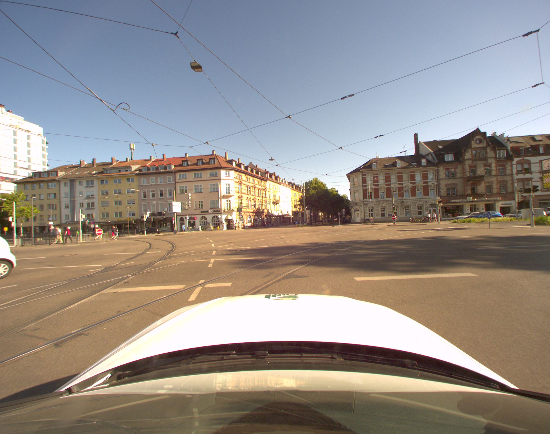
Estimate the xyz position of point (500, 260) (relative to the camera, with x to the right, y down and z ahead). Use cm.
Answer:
(662, 134, 615)

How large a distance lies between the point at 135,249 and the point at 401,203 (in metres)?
46.6

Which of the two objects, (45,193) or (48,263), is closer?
(48,263)

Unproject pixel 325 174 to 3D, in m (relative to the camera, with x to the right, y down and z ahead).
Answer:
(4.27, -3.68, 18.73)

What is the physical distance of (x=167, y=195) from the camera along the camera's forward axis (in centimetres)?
4941

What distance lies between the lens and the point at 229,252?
997cm

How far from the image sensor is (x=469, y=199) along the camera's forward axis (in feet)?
132

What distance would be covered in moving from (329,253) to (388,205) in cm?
4132

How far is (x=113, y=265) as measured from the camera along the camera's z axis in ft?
26.4

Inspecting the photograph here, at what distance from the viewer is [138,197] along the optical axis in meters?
49.9

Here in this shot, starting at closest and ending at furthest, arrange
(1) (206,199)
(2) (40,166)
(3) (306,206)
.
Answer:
(1) (206,199)
(3) (306,206)
(2) (40,166)

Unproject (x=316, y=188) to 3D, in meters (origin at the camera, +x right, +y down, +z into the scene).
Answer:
(10.68, -7.77, 59.01)

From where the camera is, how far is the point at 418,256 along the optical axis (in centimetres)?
715

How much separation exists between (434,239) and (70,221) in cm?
7330

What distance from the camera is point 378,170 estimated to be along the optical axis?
43.5 metres

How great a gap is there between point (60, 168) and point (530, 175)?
370 ft

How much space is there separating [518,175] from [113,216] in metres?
89.5

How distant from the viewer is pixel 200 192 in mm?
48172

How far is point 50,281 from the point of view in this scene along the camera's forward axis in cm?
594

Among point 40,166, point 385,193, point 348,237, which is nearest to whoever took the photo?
point 348,237

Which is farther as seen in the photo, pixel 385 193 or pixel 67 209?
pixel 67 209

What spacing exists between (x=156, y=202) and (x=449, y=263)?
5558 centimetres

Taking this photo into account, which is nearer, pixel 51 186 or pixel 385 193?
pixel 385 193
